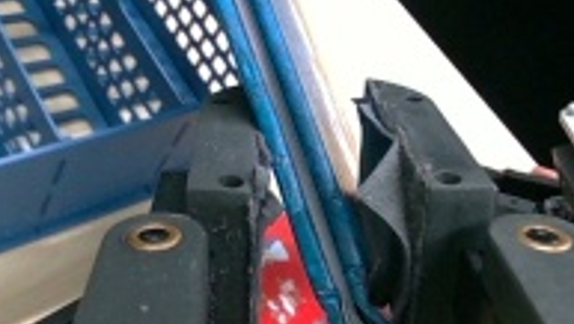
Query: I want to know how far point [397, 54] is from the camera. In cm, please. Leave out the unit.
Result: 69.1
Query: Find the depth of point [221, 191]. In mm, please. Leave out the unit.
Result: 80
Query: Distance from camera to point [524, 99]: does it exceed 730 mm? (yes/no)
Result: Yes
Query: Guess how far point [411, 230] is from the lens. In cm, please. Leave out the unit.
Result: 8.4
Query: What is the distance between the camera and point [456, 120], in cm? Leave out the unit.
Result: 67.3
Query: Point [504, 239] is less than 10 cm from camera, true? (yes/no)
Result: Yes
